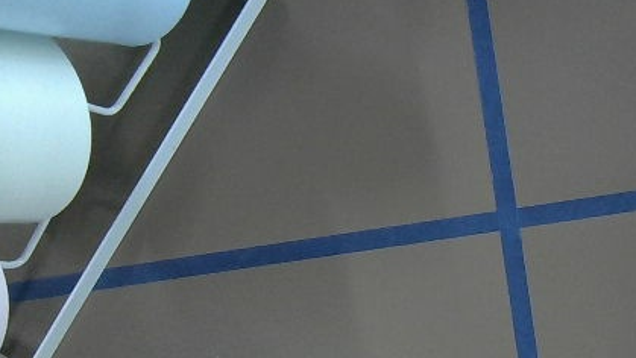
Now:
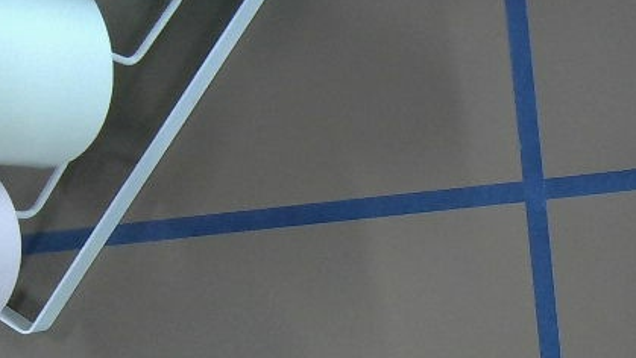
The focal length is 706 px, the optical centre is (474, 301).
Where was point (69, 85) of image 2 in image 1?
[48, 145]
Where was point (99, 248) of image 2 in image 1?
[87, 293]
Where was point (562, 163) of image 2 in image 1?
[534, 191]
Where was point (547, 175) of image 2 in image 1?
[520, 204]
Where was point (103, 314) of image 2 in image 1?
[94, 357]
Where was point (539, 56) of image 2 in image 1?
[507, 90]
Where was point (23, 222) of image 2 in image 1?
[11, 272]
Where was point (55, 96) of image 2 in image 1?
[35, 156]
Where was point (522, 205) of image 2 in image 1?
[497, 234]
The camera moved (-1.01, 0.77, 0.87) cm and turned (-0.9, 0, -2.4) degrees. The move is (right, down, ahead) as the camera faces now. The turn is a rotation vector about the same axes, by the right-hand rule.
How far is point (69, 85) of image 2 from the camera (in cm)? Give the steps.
In image 1: (48, 145)
Lens distortion: small
With the camera's turn undone = (48, 145) rotated by (0.9, 0, 2.4) degrees = (54, 116)
Shift in y = 116 - 85 = 31 px
Pixels from centre = 116 - 301 = -185 px
Depth = (focal length * move down - pixels from centre * move ahead) / shift = (706 * 0.77 - (-185) * 0.87) / 31 = (543.62 - (-160.95)) / 31 = 704.57 / 31 = 22.7 cm
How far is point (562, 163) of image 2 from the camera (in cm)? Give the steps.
In image 1: (534, 191)
Lens distortion: small
With the camera's turn undone = (534, 191) rotated by (0.9, 0, 2.4) degrees = (539, 182)
Shift in x = 539 - 562 = -23 px
Pixels from centre = 539 - 474 = 65 px
Depth = (focal length * move right - pixels from centre * move ahead) / shift = (706 * (-1.01) - 65 * 0.87) / (-23) = (-713.06 - 56.55) / (-23) = -769.61 / (-23) = 33.5 cm
